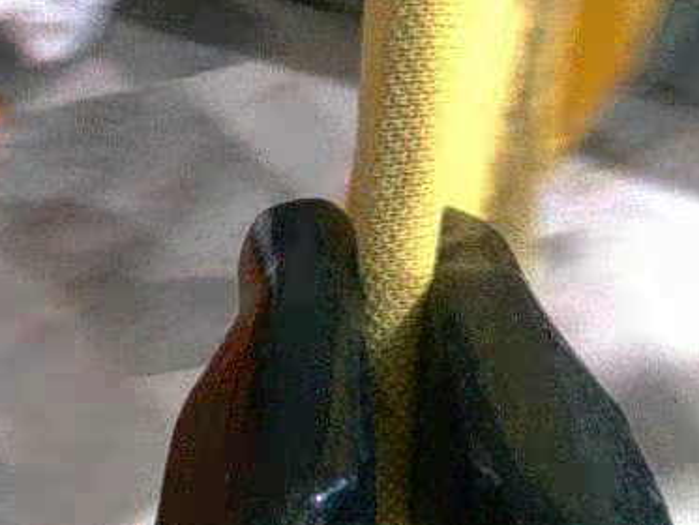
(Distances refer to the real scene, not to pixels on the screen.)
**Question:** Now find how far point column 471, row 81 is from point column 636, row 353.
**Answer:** approx. 83.5 centimetres

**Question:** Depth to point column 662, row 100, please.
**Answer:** approx. 97.6 centimetres

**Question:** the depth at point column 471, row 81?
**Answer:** approx. 6.8 centimetres

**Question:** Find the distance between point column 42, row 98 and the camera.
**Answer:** approx. 99.6 centimetres

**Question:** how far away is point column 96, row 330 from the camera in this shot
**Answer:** approx. 84.0 centimetres

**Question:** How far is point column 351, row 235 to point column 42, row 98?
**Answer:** approx. 103.5 centimetres

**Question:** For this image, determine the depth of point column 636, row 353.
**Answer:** approx. 84.0 centimetres

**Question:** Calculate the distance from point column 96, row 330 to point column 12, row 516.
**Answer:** approx. 20.3 centimetres

